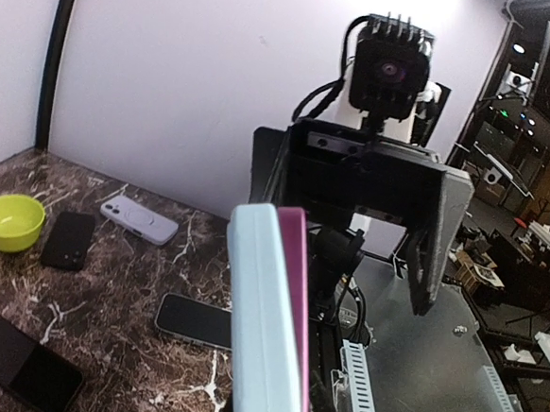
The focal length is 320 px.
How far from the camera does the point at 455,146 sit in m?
0.682

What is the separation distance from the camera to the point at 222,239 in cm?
64.7

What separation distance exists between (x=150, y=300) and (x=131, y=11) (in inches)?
24.52

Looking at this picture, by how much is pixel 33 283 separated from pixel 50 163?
385mm

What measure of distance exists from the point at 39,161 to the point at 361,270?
807 millimetres

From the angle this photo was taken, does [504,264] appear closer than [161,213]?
No

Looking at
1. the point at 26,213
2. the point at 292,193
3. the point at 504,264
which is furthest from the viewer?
the point at 504,264

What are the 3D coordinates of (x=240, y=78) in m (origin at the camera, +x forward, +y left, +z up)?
(0.659, 0.073, 0.273)

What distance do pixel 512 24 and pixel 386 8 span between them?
0.322 meters

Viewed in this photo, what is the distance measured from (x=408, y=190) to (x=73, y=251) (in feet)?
1.572

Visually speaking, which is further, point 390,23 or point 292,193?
point 292,193

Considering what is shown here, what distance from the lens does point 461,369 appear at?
0.528 metres

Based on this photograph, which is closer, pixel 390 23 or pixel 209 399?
pixel 390 23

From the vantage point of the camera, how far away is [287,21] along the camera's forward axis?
602 millimetres

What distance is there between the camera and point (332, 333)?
514mm

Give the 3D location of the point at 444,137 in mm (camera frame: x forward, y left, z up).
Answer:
(684, -400, 162)

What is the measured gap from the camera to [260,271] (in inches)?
2.71

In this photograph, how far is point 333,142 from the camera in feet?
0.659

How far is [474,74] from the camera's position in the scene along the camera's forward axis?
61.3cm

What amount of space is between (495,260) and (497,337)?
299.1 cm

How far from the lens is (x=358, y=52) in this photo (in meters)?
0.145

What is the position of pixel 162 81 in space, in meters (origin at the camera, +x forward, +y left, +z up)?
(0.668, 0.254, 0.282)

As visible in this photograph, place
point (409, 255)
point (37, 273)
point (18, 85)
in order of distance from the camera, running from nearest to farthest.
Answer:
point (409, 255), point (37, 273), point (18, 85)
